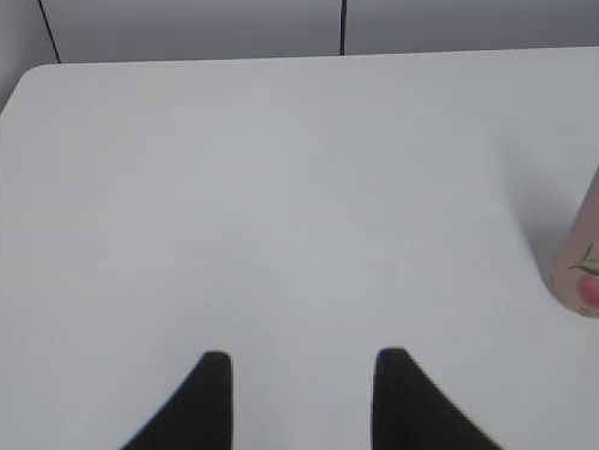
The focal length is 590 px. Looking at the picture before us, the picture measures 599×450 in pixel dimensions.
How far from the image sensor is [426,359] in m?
0.419

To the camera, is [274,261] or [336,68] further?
[336,68]

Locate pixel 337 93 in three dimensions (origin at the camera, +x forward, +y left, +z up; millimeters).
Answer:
(669, -43, 149)

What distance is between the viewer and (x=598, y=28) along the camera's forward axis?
754 millimetres

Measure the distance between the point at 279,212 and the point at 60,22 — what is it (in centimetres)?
46.7

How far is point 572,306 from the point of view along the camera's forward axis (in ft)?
1.454

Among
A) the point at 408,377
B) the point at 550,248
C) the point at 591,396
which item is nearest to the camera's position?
the point at 408,377

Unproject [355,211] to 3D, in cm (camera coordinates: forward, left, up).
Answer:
(52.9, -5.1, 1.2)

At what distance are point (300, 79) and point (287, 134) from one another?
0.109 metres

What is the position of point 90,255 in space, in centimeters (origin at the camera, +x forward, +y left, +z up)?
(50.0, 17.8, -2.6)

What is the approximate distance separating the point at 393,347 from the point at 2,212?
1.228ft

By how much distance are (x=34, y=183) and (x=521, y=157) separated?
18.63 inches

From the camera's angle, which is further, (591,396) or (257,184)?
(257,184)

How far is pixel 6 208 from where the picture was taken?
1.786 ft

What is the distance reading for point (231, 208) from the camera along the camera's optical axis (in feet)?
1.763

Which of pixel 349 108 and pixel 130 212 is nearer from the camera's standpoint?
pixel 130 212

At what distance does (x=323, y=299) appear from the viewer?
1.507 ft

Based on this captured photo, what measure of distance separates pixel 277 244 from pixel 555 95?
1.201ft

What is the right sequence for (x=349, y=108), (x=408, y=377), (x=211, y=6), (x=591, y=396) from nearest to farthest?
(x=408, y=377) → (x=591, y=396) → (x=349, y=108) → (x=211, y=6)

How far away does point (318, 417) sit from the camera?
391 millimetres

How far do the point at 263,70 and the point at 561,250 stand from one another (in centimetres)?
41.4

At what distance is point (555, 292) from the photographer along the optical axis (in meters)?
0.452

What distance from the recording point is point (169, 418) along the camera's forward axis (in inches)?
3.57
